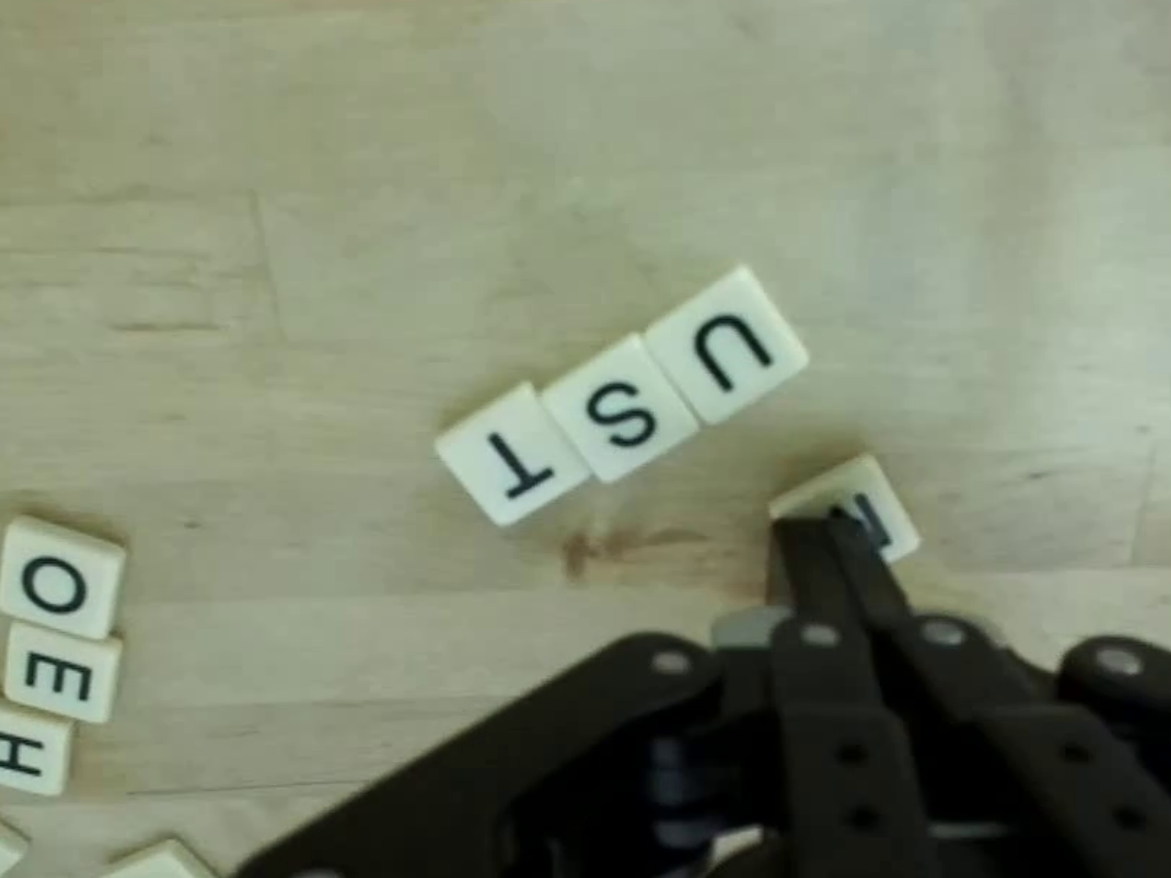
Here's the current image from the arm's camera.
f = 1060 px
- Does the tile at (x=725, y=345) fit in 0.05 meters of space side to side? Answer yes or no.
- Yes
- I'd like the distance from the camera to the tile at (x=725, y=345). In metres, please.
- 0.158 meters
